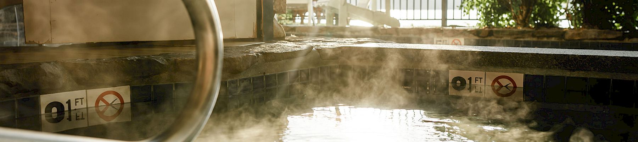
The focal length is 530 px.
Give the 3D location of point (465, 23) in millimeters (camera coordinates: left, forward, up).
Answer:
(-2277, 8281, 731)

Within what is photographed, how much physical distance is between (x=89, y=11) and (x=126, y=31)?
28 centimetres

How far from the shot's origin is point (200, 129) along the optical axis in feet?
2.50

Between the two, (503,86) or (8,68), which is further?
(503,86)

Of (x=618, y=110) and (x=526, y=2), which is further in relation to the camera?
(x=526, y=2)

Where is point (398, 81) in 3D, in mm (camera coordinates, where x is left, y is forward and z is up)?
(-517, 3453, -68)

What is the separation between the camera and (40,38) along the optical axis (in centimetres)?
309

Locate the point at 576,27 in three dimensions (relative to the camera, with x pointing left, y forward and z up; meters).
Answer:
(-2.90, 5.98, 0.49)

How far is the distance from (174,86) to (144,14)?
0.96 meters

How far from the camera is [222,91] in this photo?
2.94 meters

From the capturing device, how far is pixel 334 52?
3572mm

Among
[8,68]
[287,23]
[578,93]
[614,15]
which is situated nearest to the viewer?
[8,68]

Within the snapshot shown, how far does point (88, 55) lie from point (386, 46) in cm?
180

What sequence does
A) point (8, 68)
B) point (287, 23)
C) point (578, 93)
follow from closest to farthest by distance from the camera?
1. point (8, 68)
2. point (578, 93)
3. point (287, 23)

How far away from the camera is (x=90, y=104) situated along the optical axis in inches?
97.3

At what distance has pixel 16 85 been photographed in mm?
2100

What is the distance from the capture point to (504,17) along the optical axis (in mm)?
6812

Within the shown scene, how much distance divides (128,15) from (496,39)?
421 cm

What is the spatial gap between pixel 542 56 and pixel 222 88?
1756 mm

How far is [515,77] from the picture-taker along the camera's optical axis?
10.1ft

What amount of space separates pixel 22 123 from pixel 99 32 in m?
1.30

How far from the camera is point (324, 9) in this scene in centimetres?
1048
